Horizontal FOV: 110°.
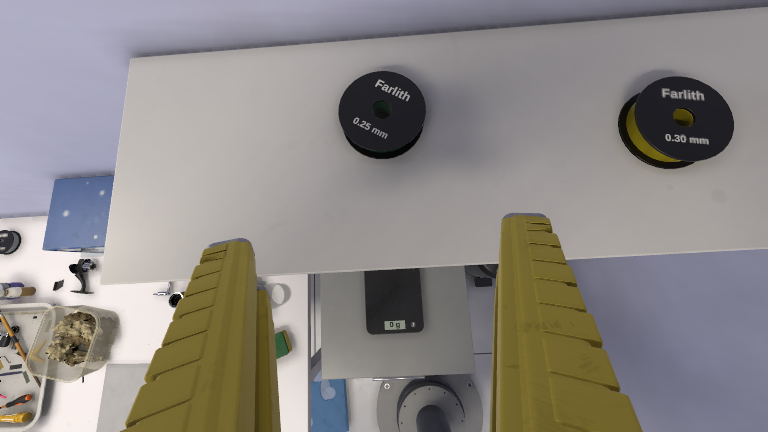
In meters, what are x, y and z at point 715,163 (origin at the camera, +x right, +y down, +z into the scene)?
(0.300, -0.047, 0.247)

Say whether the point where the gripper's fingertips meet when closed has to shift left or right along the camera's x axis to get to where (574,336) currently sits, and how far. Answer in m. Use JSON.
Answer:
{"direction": "right", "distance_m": 0.050}

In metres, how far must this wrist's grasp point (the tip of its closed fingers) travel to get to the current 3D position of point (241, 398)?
0.09

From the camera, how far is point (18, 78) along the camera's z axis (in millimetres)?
319

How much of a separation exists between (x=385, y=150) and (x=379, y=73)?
77 mm

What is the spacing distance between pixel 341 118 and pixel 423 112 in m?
0.07

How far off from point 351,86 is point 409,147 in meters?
0.08

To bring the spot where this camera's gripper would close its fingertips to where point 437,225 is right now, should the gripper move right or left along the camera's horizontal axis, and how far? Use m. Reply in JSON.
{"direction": "right", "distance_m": 0.051}

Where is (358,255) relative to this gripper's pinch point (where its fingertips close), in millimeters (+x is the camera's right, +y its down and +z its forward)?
(-20, 12, 100)

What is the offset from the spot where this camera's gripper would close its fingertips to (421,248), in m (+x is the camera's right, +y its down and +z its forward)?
(0.036, 0.005, 0.099)

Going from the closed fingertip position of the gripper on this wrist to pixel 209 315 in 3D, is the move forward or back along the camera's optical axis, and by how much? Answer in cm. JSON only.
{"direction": "back", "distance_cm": 5.9}

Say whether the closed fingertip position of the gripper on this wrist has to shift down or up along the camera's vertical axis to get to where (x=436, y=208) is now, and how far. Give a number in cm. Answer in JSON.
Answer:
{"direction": "up", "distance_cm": 3.1}

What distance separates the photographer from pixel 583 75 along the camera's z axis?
0.27 meters

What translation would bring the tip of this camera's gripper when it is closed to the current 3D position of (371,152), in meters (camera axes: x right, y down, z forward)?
(-0.009, -0.084, 0.115)

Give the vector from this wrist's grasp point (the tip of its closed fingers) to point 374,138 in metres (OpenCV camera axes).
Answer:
(-0.006, -0.093, 0.098)

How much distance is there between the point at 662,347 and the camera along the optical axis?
2.838 feet

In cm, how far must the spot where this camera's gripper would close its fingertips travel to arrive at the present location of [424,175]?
13.3

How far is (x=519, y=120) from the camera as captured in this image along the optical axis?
0.26 metres

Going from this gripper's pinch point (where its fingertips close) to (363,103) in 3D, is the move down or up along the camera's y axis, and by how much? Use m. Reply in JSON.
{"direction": "up", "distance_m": 0.127}

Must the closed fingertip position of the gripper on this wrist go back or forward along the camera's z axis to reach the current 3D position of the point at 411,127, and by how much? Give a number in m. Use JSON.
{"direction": "forward", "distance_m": 0.099}
